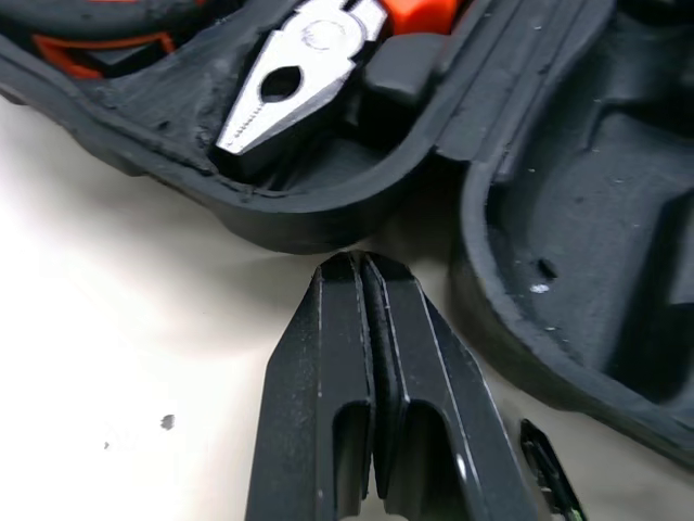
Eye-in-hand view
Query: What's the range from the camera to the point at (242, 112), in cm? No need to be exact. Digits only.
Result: 9
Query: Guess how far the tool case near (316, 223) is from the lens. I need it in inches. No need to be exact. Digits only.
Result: 3
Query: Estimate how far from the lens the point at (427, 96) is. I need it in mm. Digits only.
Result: 88
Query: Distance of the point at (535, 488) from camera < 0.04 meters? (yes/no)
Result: No.
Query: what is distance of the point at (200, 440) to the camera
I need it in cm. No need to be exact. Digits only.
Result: 9
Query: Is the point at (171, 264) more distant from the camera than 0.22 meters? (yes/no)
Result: No.
